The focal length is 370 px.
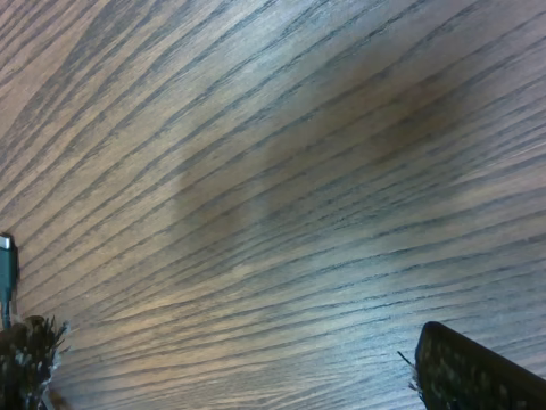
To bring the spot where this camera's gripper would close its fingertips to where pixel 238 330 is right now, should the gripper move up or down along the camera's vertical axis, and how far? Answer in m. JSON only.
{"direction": "down", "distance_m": 0.027}

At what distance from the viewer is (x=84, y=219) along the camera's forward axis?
6.79 inches

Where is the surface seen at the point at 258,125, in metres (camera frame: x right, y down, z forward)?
(-0.006, -0.030, 0.142)

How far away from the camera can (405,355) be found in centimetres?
16.7

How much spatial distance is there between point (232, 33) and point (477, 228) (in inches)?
4.48

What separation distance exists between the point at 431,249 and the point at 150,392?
17.1 centimetres

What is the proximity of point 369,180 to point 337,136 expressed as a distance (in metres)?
0.021

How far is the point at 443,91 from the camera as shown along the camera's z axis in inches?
5.01

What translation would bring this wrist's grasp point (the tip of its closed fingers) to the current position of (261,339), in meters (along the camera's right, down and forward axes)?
(0.003, 0.031, 0.084)

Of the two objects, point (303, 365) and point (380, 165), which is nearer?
point (380, 165)

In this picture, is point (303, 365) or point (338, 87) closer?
point (338, 87)

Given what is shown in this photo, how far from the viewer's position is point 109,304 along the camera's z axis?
18.9cm

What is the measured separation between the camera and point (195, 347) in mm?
189

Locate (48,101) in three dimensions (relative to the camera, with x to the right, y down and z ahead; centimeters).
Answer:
(-9.9, -4.6, 15.4)

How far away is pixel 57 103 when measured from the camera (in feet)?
0.504

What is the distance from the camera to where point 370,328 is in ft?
0.542

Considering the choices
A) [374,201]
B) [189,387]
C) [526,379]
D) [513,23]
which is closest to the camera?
[526,379]

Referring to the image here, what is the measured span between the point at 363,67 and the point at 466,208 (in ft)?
0.207

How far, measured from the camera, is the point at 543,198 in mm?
134

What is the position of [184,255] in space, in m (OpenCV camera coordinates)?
(-0.041, 0.024, 0.169)

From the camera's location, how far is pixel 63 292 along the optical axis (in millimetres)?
193

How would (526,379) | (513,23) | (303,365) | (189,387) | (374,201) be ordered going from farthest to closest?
(189,387)
(303,365)
(374,201)
(513,23)
(526,379)

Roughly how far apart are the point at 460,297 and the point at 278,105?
0.341 feet

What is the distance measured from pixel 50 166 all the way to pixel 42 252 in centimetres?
5.1

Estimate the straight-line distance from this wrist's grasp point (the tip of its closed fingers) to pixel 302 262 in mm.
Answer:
69

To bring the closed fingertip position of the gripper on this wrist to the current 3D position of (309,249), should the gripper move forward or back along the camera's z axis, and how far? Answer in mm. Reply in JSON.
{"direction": "forward", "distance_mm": 62}
